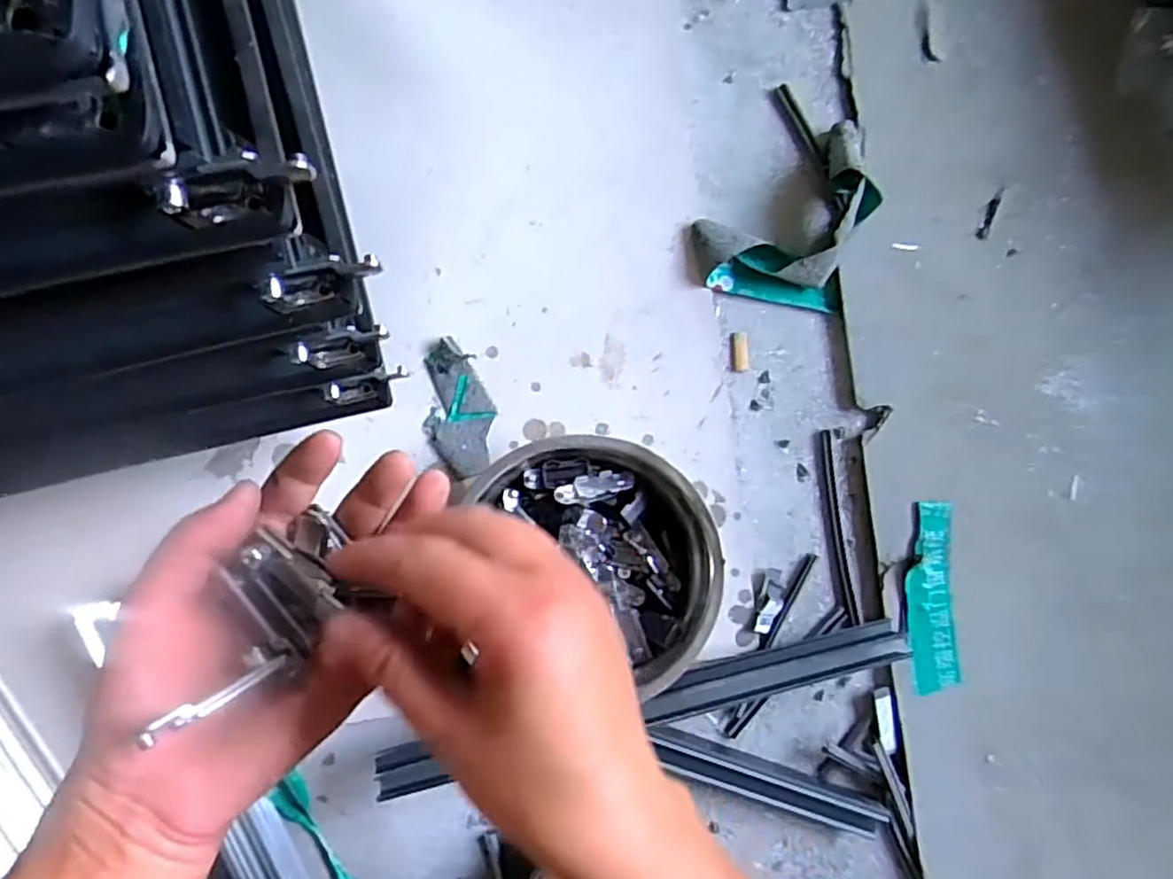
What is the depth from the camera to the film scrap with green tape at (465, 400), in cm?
51.0
